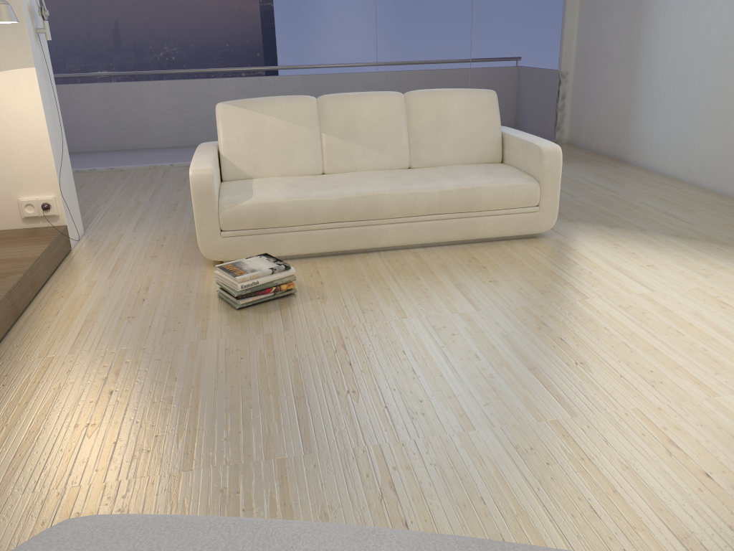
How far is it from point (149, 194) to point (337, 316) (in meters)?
3.08

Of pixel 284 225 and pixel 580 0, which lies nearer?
pixel 284 225

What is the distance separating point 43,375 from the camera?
249 cm

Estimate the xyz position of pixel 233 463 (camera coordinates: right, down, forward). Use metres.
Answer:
(-0.41, 0.58, 1.95)

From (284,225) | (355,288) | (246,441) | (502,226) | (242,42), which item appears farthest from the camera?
(242,42)

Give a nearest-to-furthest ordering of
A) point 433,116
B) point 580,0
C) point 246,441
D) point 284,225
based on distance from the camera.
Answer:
point 246,441, point 284,225, point 433,116, point 580,0

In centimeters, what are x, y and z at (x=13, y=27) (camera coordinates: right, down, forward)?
(-195, -136, 350)

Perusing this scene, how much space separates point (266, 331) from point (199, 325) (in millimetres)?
327

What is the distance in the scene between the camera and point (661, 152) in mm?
5493

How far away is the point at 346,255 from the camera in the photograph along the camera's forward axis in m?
3.73

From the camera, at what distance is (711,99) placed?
4.86m

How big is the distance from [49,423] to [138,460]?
0.43 m

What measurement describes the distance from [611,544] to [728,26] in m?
4.40

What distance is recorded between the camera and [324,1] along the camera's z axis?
20.2 feet

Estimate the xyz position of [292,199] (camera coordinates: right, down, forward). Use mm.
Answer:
(-419, -427, 3557)

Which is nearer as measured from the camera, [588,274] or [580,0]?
[588,274]

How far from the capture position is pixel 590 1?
636 cm

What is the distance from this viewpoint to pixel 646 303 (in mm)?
2984

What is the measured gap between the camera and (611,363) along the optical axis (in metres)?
2.46

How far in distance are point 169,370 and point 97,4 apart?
955 centimetres

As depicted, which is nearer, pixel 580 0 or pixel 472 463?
pixel 472 463

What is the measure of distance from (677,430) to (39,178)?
3602 millimetres

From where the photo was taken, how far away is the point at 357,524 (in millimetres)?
1694
